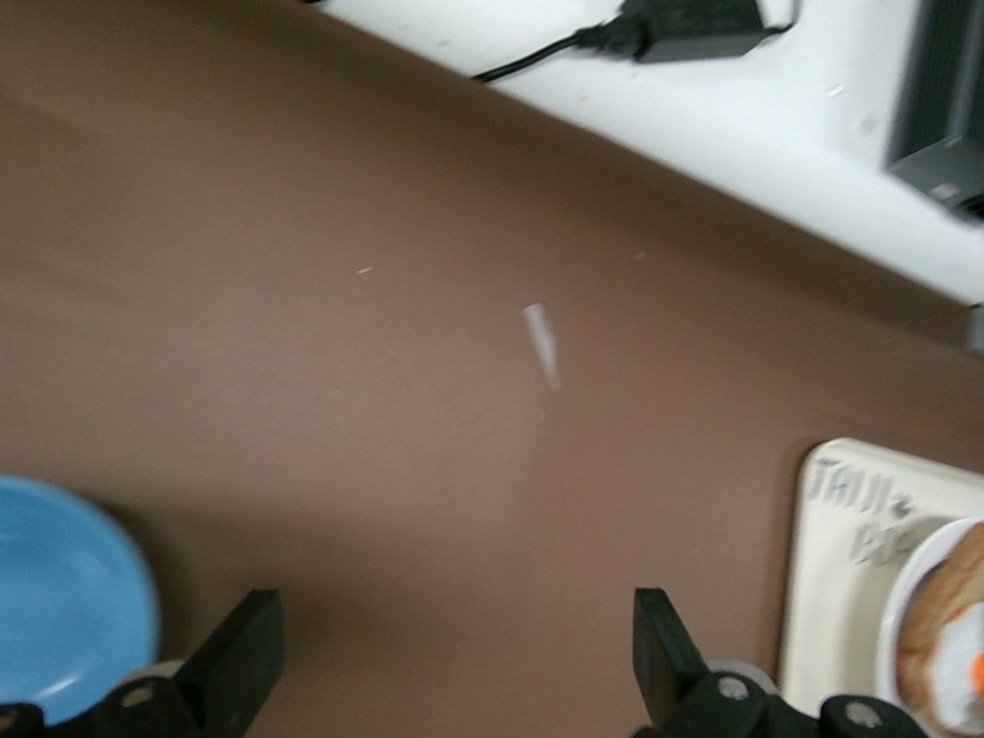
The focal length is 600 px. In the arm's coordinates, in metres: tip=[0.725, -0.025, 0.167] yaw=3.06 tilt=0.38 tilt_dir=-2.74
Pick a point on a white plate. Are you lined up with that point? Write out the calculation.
White plate: at (930, 554)
Going straight down, the gripper lands at: (374, 517)
Offset right in the image ≈ 0.397 m
Offset up in the image ≈ -0.052 m
Image right, in the arm's axes = (cos(yaw), sin(yaw)) = (cos(3.06), sin(3.06)) = (-0.997, 0.082)
Image up, in the arm's axes = (-sin(yaw), cos(yaw)) = (-0.082, -0.997)
Move = offset right * image right + offset up * image up = 0.397 * (-0.997, 0.082) + (-0.052) * (-0.082, -0.997) = (-0.392, 0.084) m
New position = tip + move = (0.725, -0.025) + (-0.392, 0.084) = (0.333, 0.059) m
Distance to move = sqrt((-0.392)^2 + 0.084^2) = 0.401 m
Lined up (within 0.02 m)? 0.401 >= 0.02, so no
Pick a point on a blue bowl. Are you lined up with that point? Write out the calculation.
Blue bowl: at (80, 623)
Going straight down, the gripper lands at: (374, 517)
Offset right in the image ≈ -0.134 m
Offset up in the image ≈ -0.036 m
Image right, in the arm's axes = (cos(yaw), sin(yaw)) = (cos(3.06), sin(3.06)) = (-0.997, 0.082)
Image up, in the arm's axes = (-sin(yaw), cos(yaw)) = (-0.082, -0.997)
Move = offset right * image right + offset up * image up = -0.134 * (-0.997, 0.082) + (-0.036) * (-0.082, -0.997) = (0.137, 0.025) m
New position = tip + move = (0.725, -0.025) + (0.137, 0.025) = (0.862, 0.000) m
Distance to move = sqrt(0.137^2 + 0.025^2) = 0.139 m
Lined up (within 0.02 m)? 0.139 >= 0.02, so no
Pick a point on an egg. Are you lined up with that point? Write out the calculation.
Egg: at (955, 675)
Going straight down, the gripper lands at: (374, 517)
Offset right in the image ≈ 0.393 m
Offset up in the image ≈ -0.131 m
Image right, in the arm's axes = (cos(yaw), sin(yaw)) = (cos(3.06), sin(3.06)) = (-0.997, 0.082)
Image up, in the arm's axes = (-sin(yaw), cos(yaw)) = (-0.082, -0.997)
Move = offset right * image right + offset up * image up = 0.393 * (-0.997, 0.082) + (-0.131) * (-0.082, -0.997) = (-0.381, 0.163) m
New position = tip + move = (0.725, -0.025) + (-0.381, 0.163) = (0.344, 0.138) m
Distance to move = sqrt((-0.381)^2 + 0.163^2) = 0.414 m
Lined up (within 0.02 m)? 0.414 >= 0.02, so no
